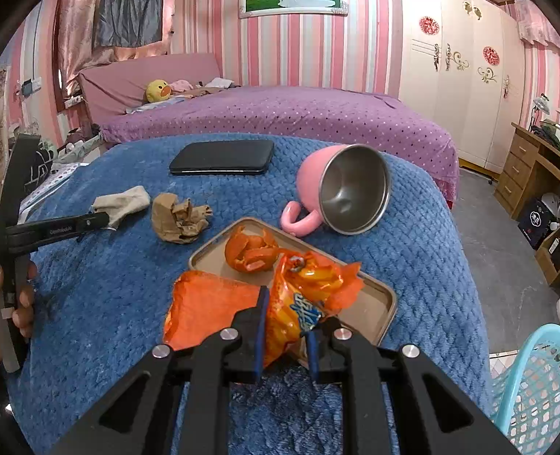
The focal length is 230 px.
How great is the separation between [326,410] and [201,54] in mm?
3195

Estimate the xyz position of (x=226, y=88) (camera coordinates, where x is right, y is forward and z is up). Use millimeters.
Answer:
(-637, 2248, 1640)

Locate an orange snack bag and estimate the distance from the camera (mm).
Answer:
(302,296), 93 mm

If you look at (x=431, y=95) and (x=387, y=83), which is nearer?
(x=431, y=95)

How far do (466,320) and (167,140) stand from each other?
1.787 feet

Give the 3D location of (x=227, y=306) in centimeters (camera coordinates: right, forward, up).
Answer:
(-3.1, 12.3, -4.6)

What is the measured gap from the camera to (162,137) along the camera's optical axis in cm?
43.0

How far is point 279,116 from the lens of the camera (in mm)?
843

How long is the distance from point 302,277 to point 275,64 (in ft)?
9.817

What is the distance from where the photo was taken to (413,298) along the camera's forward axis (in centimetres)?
13.6

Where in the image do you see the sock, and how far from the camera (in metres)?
(127, 203), 0.221 metres

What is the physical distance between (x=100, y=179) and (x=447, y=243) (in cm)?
53.7

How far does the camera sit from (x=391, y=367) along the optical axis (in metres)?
0.060

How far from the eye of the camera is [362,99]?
4.038 ft

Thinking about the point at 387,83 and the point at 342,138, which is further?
the point at 387,83

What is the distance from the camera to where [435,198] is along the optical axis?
0.774 ft

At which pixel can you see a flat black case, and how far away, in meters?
[223, 157], 0.304 meters

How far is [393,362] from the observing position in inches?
2.49

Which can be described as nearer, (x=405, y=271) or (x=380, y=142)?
(x=405, y=271)

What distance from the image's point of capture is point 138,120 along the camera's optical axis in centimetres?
105.0

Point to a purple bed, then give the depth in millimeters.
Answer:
(284, 114), 842 millimeters

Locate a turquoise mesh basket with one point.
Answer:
(532, 387)

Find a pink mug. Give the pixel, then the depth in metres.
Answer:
(342, 190), 0.233 metres
